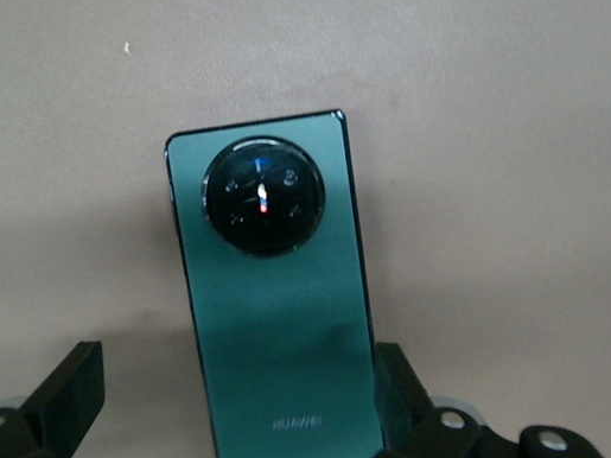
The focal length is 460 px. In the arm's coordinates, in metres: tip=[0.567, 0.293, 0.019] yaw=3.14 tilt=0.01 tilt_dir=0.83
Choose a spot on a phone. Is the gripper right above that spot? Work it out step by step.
Phone: at (272, 281)
Spot straight below the gripper: (242, 333)
Offset right in the image ≈ 0.012 m
Offset up in the image ≈ 0.020 m
Image right, in the arm's axes = (cos(yaw), sin(yaw)) = (cos(3.14), sin(3.14)) = (-1.000, 0.002)
Image up, in the arm's axes = (-sin(yaw), cos(yaw)) = (-0.002, -1.000)
Move = offset right · image right + offset up · image up = 0.012 · (-1.000, 0.002) + 0.020 · (-0.002, -1.000) = (-0.012, -0.020) m
Target = tip + move = (0.567, 0.293) + (-0.012, -0.020) = (0.555, 0.273) m
Distance to move = √((-0.012)² + (-0.020)²) = 0.023 m
Lined up (within 0.02 m)? 0.023 ≥ 0.02, so no
